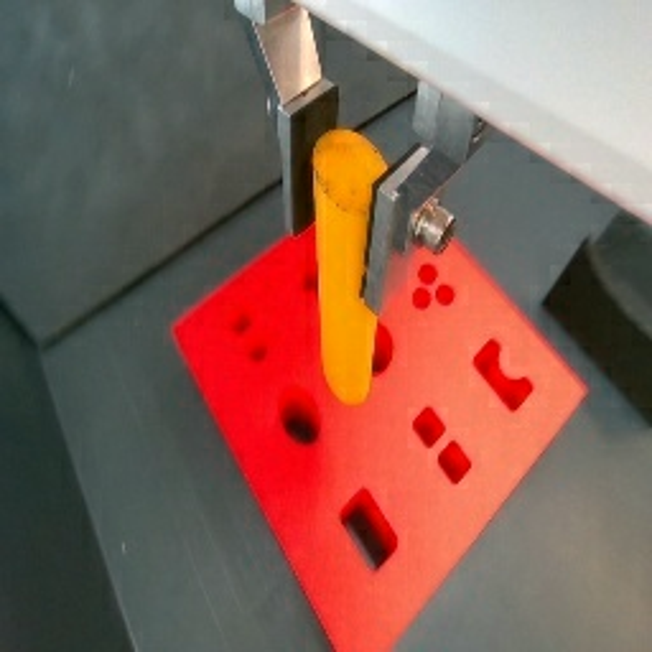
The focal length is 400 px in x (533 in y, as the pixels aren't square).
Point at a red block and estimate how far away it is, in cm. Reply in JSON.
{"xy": [373, 505], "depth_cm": 27.5}
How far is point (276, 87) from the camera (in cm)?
12.5
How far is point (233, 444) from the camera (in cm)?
28.2
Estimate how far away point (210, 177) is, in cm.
40.4
